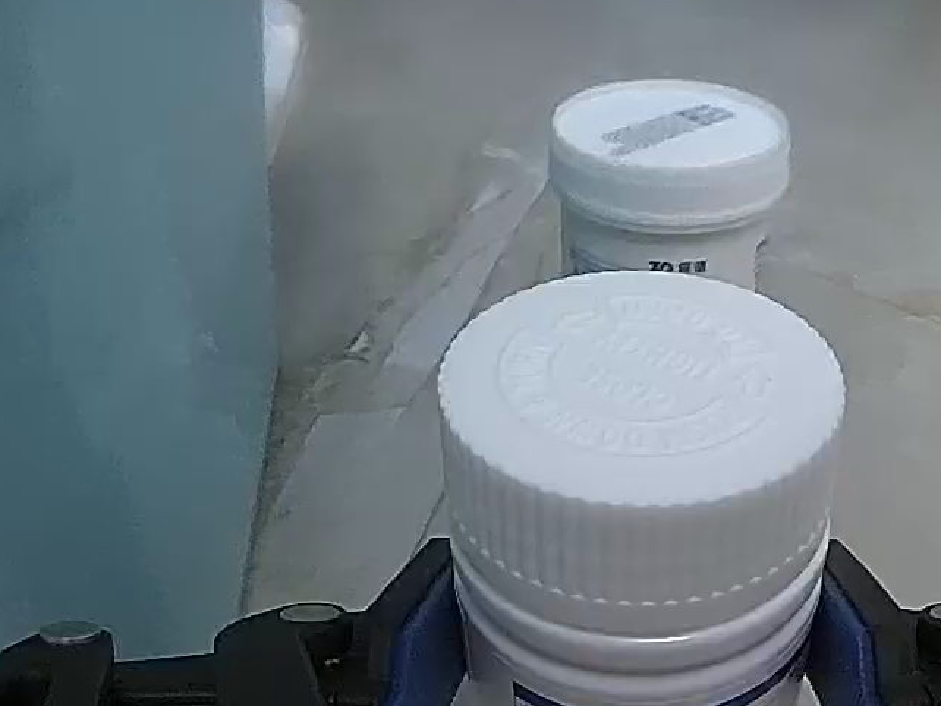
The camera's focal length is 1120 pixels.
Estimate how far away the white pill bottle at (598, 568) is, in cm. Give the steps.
Actual span ≈ 3.8 cm
Endpoints: (456, 568), (821, 568)
Span in the image = 821 - 456 = 365 px
Depth = focal length · actual span / span in the image = 1120 · 3.8 / 365 = 11.7 cm
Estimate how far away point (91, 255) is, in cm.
12.7
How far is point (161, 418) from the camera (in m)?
0.158
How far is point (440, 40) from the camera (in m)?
0.542
